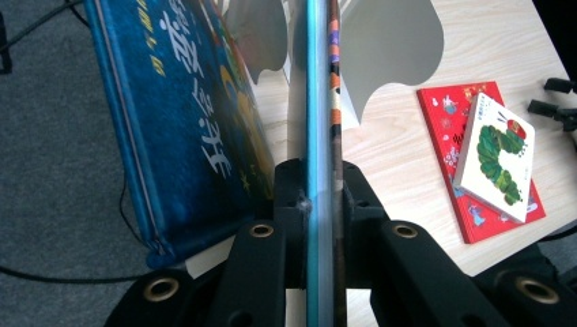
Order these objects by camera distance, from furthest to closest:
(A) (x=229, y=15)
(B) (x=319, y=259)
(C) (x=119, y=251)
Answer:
(C) (x=119, y=251), (A) (x=229, y=15), (B) (x=319, y=259)

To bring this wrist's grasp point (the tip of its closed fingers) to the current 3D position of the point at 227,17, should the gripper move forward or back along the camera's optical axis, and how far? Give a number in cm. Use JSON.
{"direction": "forward", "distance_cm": 22.5}

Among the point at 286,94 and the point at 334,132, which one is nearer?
the point at 334,132

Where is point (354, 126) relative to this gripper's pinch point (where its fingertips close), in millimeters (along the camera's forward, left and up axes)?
(310, -85, 60)

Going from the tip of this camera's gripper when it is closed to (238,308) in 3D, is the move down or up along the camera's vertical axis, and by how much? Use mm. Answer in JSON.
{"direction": "down", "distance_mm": 18}

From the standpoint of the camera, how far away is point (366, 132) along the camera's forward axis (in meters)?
0.426

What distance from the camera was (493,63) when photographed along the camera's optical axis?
549 mm

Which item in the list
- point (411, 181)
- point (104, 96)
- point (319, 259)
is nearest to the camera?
point (319, 259)

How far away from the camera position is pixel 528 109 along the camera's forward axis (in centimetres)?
53.8

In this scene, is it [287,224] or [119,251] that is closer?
[287,224]

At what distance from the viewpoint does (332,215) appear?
0.081 meters

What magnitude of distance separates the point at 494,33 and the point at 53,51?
1.180m

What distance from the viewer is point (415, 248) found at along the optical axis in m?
0.065

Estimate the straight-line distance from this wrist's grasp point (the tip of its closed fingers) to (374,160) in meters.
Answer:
0.327

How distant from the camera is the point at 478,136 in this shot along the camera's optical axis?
45.7 cm

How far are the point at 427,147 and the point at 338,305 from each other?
435mm

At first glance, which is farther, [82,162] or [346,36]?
[82,162]

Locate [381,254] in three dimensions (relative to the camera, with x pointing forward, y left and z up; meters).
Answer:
(0.071, -0.023, -0.022)

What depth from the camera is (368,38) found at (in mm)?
364

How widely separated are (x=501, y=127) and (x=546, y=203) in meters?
0.160

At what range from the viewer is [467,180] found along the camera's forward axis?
42.9 centimetres

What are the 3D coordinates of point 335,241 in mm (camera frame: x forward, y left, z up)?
(78, -13, -21)

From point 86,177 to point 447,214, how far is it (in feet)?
3.048

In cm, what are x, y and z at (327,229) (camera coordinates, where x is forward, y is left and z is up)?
(8.0, -1.1, -1.8)

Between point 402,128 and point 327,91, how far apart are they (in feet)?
1.287

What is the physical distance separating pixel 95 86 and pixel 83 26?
0.212 meters

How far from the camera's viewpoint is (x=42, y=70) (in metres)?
0.884
